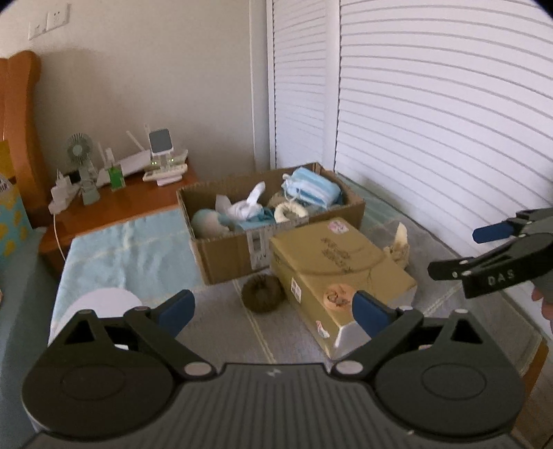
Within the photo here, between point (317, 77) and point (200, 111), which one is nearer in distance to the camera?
point (317, 77)

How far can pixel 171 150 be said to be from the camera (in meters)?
0.67

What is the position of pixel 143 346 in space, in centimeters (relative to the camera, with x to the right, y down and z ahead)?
(-4.4, 3.8, 7.2)

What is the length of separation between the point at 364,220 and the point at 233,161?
75.1 centimetres

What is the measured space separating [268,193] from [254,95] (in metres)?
0.67

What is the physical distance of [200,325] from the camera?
250 mm

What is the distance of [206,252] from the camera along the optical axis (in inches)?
10.37

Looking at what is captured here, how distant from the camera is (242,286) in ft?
0.91

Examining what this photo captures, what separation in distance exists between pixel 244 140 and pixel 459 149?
2.756 ft

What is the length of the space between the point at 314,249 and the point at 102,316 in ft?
0.68

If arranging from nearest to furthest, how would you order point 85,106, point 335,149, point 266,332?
1. point 266,332
2. point 335,149
3. point 85,106

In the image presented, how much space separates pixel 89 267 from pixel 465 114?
598mm

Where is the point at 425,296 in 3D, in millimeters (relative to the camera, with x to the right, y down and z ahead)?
(181, 77, 262)

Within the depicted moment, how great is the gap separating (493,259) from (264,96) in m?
0.95

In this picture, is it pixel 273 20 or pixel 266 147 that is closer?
pixel 273 20

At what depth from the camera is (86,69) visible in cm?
56.8

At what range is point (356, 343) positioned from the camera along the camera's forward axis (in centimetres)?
20.7

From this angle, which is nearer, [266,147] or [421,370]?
[421,370]

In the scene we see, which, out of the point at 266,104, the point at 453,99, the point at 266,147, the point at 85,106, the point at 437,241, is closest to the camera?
the point at 453,99

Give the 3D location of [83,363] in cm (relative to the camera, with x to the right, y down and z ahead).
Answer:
(-5.3, 3.7, 5.0)

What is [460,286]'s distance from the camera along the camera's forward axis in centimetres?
26.6

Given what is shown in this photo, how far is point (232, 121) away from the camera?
0.93 meters

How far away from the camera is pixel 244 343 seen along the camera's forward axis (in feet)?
0.77
